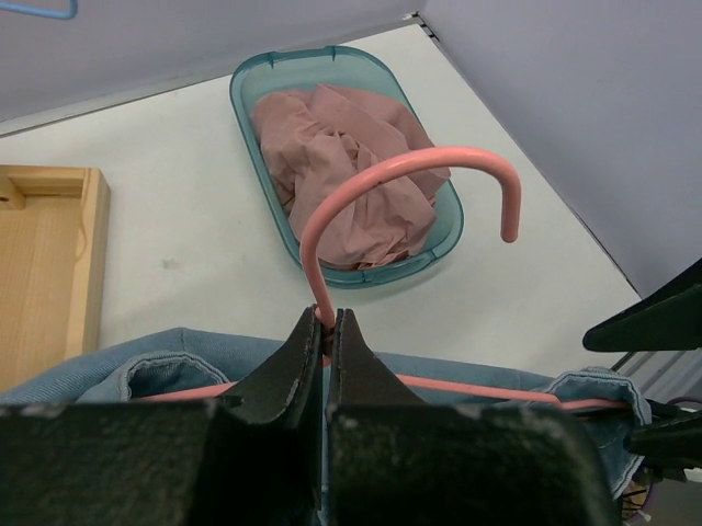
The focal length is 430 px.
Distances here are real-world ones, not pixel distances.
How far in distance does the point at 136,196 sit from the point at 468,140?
0.545 m

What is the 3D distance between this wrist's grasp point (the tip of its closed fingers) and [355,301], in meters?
0.441

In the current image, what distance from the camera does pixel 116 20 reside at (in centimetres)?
55.2

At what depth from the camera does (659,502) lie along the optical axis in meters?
0.577

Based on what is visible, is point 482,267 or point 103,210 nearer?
point 103,210

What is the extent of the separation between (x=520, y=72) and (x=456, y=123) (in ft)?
0.485

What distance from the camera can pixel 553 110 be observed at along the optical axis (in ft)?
2.457

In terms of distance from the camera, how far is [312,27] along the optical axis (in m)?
0.752

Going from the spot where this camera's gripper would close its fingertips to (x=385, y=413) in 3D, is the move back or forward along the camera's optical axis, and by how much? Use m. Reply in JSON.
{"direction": "back", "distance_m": 0.116}

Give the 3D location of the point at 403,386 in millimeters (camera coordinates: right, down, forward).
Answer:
(10, 23, 82)

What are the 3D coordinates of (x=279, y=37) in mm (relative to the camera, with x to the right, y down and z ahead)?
(-119, -392, 730)

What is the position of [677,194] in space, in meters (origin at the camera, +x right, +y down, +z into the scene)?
(0.497, -0.111, 0.645)

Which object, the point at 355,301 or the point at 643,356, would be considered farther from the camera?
the point at 643,356

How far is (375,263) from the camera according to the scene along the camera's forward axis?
0.533 meters

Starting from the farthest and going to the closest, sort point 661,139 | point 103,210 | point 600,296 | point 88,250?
point 600,296 → point 661,139 → point 103,210 → point 88,250

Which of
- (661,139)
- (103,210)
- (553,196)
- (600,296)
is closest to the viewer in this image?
(103,210)

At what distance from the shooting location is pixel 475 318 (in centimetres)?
62.4

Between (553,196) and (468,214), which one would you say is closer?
(468,214)

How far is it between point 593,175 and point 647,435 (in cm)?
66.6

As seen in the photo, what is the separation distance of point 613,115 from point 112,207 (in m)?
0.751

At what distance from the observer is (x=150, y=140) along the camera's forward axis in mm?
611

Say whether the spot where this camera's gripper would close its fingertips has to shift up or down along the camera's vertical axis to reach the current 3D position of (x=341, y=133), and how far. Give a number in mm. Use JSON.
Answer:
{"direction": "up", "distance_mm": 180}

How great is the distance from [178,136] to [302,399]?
636 millimetres

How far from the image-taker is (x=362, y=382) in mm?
84

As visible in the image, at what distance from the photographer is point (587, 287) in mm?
695

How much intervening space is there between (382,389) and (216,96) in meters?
0.687

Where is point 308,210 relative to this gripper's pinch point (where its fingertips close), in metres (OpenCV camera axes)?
(-0.041, -0.082, 0.344)
